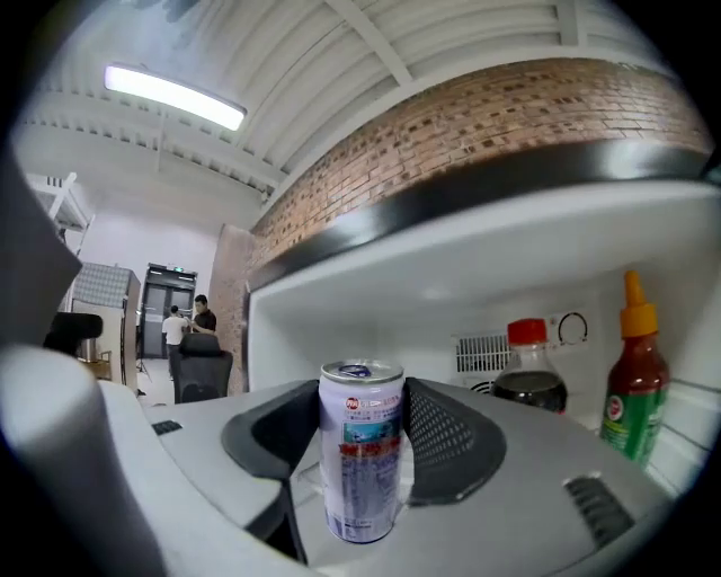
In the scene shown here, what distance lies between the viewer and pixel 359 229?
0.07 metres

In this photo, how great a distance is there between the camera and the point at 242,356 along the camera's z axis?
14.0cm

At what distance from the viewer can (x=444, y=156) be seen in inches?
21.12

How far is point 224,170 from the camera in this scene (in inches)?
56.40

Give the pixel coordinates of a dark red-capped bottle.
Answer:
(531, 382)

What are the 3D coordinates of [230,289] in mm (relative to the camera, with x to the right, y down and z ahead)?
(-1990, -15, 2209)

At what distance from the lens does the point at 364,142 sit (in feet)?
2.80

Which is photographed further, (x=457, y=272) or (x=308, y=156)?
(x=308, y=156)

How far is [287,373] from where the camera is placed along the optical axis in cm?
14.9

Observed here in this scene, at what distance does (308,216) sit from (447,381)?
116.1 centimetres

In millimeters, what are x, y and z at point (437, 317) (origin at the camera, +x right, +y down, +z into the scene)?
(113, 40, 236)

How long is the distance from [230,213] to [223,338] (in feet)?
6.26

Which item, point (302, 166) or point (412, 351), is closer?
point (412, 351)

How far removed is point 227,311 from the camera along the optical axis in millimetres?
2216

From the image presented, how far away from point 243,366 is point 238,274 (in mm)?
2459

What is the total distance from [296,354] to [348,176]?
1021 mm

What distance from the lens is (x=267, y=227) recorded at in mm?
1562

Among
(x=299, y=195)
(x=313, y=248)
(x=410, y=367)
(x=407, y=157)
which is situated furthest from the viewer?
(x=299, y=195)

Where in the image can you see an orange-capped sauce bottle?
(628, 388)
